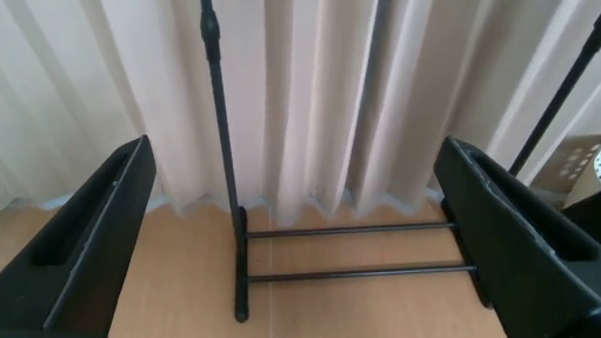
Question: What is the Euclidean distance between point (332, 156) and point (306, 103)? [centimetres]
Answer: 21.1

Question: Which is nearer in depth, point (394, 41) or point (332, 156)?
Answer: point (394, 41)

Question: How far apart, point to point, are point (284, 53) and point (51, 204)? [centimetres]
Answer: 109.4

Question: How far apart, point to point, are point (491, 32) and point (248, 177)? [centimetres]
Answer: 78.3

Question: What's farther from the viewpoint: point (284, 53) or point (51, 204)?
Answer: point (51, 204)

